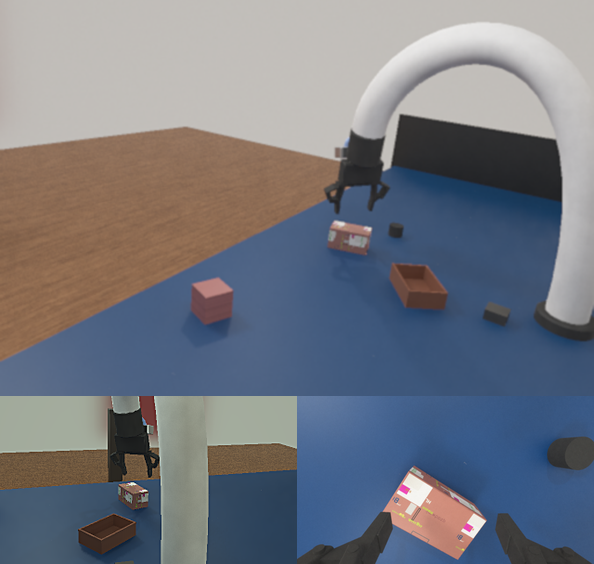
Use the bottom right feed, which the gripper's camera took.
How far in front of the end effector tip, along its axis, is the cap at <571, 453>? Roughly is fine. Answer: 3in or so.
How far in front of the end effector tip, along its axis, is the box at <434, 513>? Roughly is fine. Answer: 1in or so.
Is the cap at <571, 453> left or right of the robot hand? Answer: From what I can see, right.
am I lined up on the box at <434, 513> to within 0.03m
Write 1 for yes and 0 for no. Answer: 1
